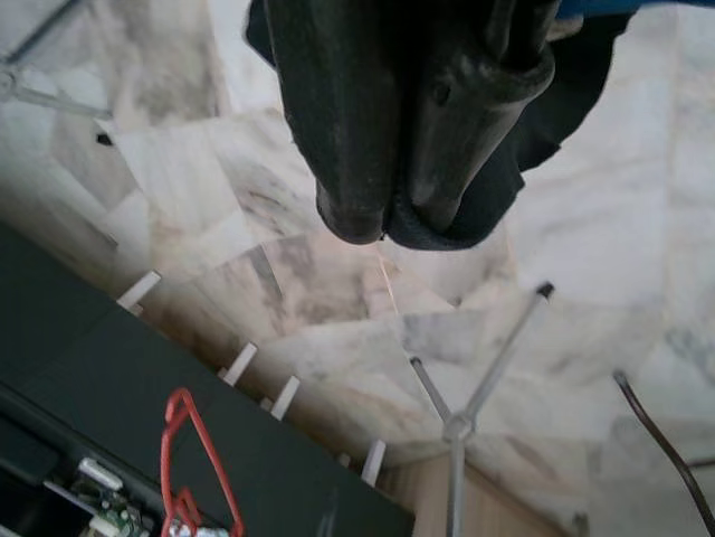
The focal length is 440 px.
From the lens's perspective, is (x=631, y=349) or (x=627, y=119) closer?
(x=627, y=119)

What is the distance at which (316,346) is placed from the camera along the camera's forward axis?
1.206 meters

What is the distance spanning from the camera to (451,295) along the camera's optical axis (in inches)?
38.27

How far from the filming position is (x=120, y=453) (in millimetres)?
879

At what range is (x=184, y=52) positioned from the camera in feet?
2.682

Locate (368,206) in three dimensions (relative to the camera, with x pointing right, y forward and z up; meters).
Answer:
(0.002, 0.073, 0.011)

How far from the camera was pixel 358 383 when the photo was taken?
49.20 inches

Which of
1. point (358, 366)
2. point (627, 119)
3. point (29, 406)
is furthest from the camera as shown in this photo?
point (358, 366)

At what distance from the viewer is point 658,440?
914mm

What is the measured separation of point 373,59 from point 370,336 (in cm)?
107.4

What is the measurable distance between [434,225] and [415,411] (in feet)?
4.085

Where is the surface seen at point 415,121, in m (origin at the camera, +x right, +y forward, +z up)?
(0.009, 0.064, 0.022)

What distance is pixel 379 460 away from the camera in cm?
131.7

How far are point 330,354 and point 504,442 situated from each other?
545mm

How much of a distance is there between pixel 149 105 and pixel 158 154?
0.108 meters

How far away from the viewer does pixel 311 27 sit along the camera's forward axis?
0.062m

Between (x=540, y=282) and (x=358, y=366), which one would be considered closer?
(x=540, y=282)

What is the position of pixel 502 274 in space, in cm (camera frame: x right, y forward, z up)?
(29.9, 90.6, 0.2)

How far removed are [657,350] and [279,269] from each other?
84.7 centimetres

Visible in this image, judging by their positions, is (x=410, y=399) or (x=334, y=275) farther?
(x=410, y=399)

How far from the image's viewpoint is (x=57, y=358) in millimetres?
901

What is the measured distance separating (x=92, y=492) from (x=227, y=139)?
85.1 centimetres

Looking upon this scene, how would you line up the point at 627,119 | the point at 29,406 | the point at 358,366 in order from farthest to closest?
the point at 358,366
the point at 29,406
the point at 627,119
